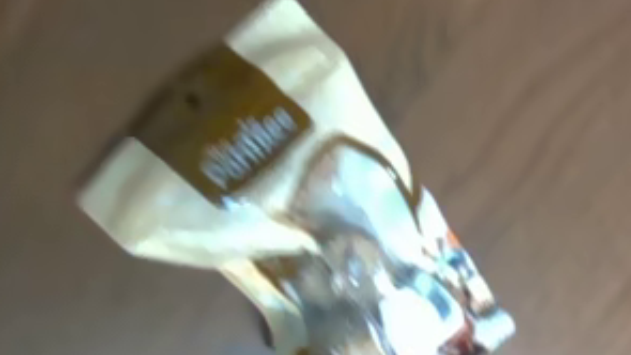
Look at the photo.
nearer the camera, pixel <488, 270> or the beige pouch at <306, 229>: beige pouch at <306, 229>
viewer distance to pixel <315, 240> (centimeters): 36
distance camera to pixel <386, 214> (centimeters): 38
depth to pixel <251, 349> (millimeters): 379
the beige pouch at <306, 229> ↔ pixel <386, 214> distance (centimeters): 5
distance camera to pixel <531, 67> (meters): 0.42
